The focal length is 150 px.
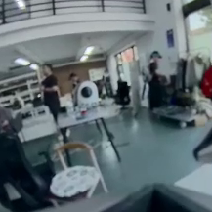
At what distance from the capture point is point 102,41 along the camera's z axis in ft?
17.75

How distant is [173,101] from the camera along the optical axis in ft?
10.66

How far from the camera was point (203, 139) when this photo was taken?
0.20m

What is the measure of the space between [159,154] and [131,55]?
455.6 centimetres

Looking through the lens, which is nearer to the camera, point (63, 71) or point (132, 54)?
point (132, 54)

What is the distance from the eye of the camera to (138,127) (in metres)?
3.07

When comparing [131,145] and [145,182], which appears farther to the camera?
[131,145]

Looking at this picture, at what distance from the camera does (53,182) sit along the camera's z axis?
1.21 meters

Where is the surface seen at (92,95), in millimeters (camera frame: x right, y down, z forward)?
(-205, -159, 2252)

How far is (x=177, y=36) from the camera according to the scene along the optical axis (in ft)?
9.93

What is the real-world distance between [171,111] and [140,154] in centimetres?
133.9

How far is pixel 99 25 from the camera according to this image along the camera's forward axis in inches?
138.57

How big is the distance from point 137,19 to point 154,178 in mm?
3855

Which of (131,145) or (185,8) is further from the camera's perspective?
(185,8)

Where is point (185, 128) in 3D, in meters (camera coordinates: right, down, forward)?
(1.476, 0.429, 2.481)

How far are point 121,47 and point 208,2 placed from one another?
3822 mm

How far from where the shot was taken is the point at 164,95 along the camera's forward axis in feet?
11.66
